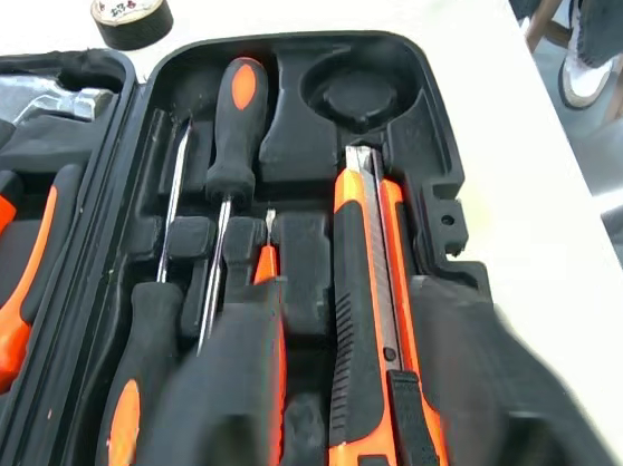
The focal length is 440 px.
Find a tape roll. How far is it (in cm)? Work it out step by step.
Location: (130, 25)
Edge pixels: (97, 25), (172, 25)
Size in pixels = 172 - 97 = 75 px
Physical size ≈ 4.5 cm
Depth = focal length · physical size / size in pixels = 440 · 4.5 / 75 = 26.4 cm
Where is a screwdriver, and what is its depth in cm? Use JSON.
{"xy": [241, 106], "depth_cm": 20.4}
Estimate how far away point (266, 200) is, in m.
0.19
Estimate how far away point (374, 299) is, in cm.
15.1
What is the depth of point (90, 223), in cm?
17.6
